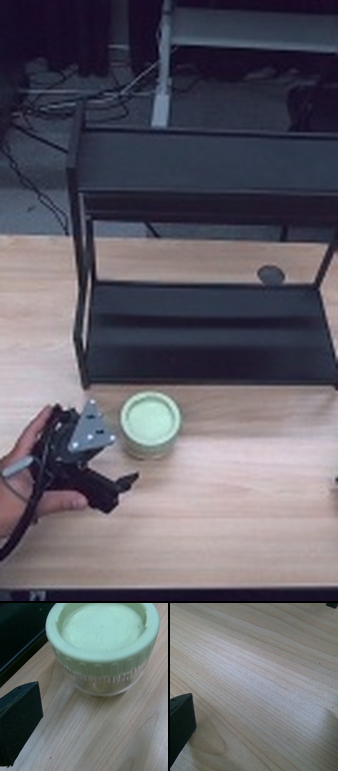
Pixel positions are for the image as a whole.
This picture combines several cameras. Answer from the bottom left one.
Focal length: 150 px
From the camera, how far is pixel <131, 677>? 4.3 in
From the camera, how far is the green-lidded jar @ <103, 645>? 4.1 in
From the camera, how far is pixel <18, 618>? 8.3 in
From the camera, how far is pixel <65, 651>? 3.7 in
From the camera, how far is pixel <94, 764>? 5.1 in
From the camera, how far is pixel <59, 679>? 6.9 in
